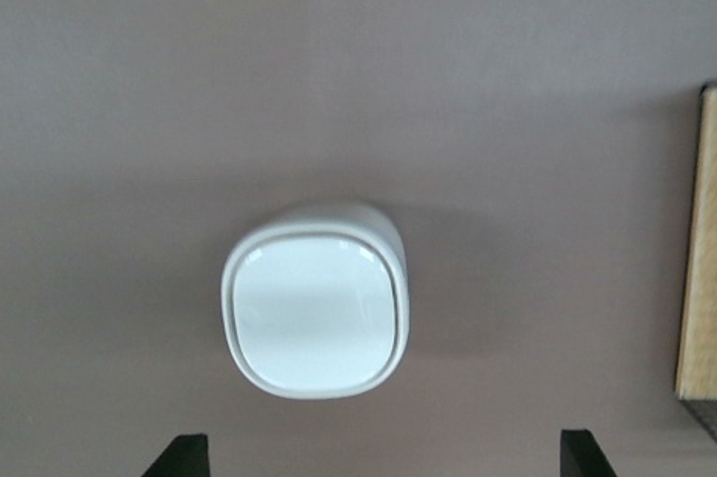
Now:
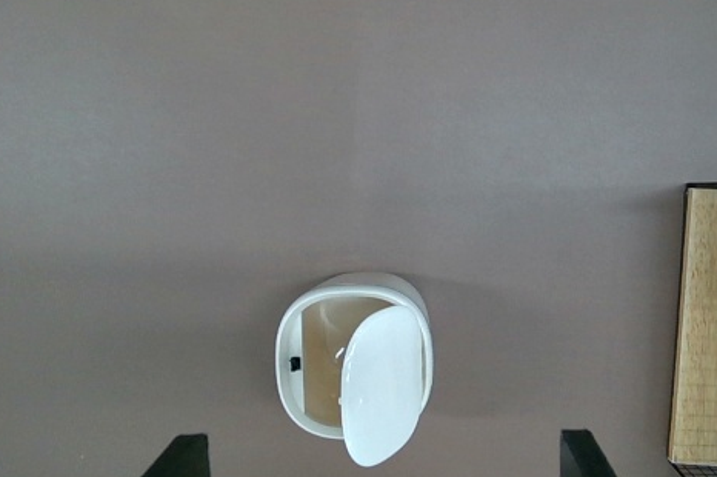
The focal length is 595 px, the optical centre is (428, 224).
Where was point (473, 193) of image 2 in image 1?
[451, 101]
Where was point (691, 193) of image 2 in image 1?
[709, 94]
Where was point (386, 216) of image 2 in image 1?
[350, 133]
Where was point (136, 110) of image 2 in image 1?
[37, 13]
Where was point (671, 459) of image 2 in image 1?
[679, 394]
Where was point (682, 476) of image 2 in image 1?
[691, 413]
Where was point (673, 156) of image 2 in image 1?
[688, 49]
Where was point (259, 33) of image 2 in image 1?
out of view
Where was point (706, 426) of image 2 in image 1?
out of view
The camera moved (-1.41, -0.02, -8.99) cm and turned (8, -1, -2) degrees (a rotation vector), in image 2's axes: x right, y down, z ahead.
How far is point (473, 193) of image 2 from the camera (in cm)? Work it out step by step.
Same point in image 1: (451, 101)
Lens distortion: small
With the camera's turn undone = (451, 101) rotated by (-8, 1, 2) degrees = (464, 187)
Parallax in x = 464 - 473 = -9 px, too small to triangulate
Depth: about 62.8 cm
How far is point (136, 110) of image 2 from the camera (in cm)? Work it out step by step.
Same point in image 1: (37, 13)
Lens distortion: small
With the camera's turn undone = (37, 13) rotated by (-8, 1, 2) degrees = (72, 92)
Parallax in x = 72 - 136 = -64 px
Pixels from centre = 72 - 428 = -356 px
Depth = (focal length * move right - pixels from centre * move ahead) / parallax = (595 * (-1.41) - (-356) * (-8.99)) / (-64) = (-838.95 - 3200.44) / (-64) = -4039.39 / (-64) = 63.1 cm
